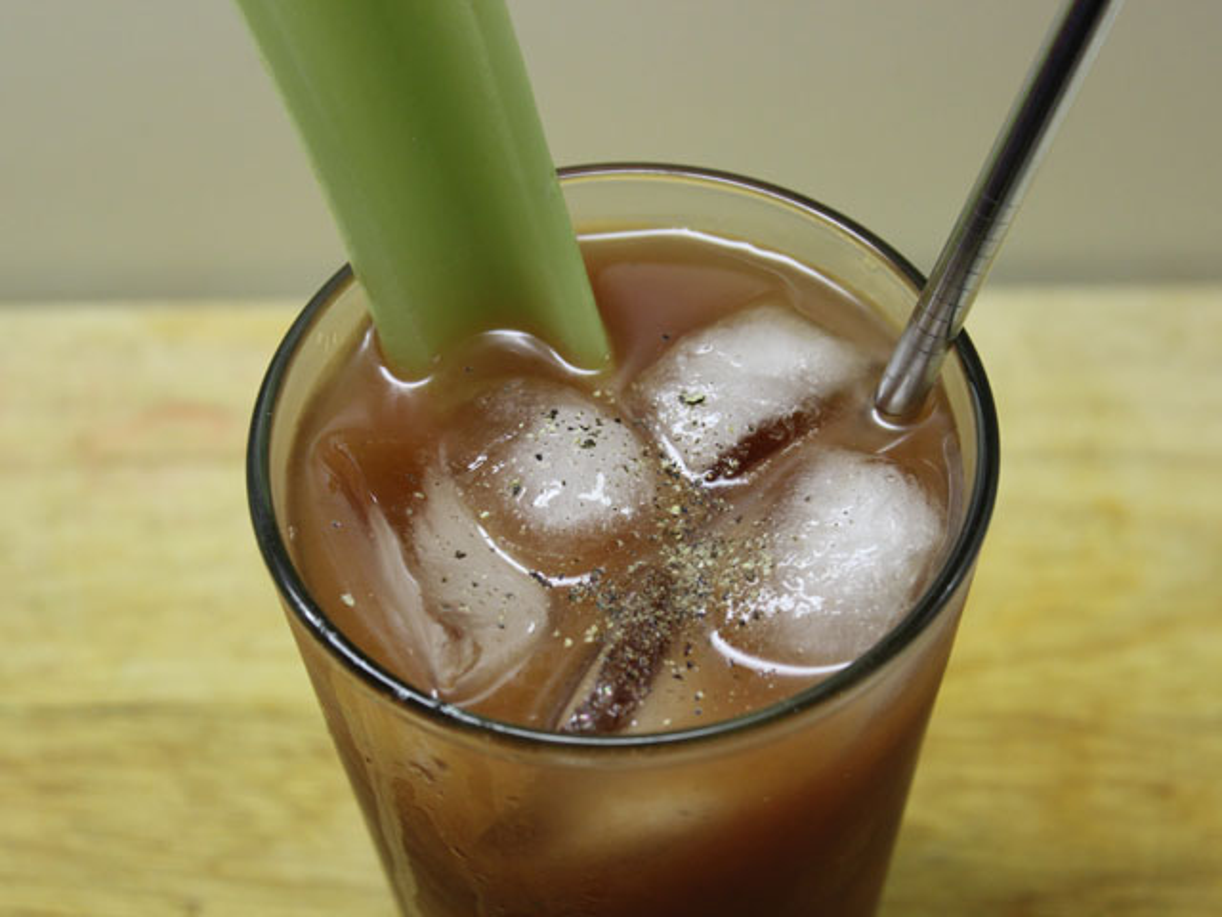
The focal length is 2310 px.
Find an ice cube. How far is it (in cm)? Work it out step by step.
Location: (741, 384)
Opposite edges: (650, 421), (844, 342)
Size in pixels = sqrt((844 - 650)^2 + (421 - 342)^2) = 209 px
Actual size: about 2.5 cm
Distance = focal length * actual size / size in pixels = 2310 * 2.5 / 209 = 27.6 cm
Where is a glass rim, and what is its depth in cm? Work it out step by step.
Location: (688, 736)
Opposite edges: (264, 558), (997, 472)
Size in pixels = sqrt((997 - 264)^2 + (558 - 472)^2) = 738 px
Actual size: about 7.7 cm
Distance = focal length * actual size / size in pixels = 2310 * 7.7 / 738 = 24.1 cm
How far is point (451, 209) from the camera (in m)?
0.273
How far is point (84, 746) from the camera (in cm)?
35.3
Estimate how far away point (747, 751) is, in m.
0.232
